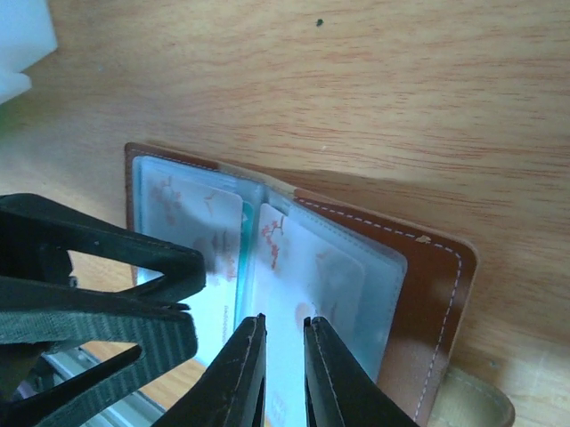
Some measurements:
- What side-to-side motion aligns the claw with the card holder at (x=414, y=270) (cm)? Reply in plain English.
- The off-center distance of the card holder at (x=414, y=270) from the gripper centerline is 3.8 cm to the right.
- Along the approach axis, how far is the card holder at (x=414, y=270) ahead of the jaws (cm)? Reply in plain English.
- The forward distance from the fingertips along the approach axis to the card holder at (x=414, y=270) is 1.3 cm.
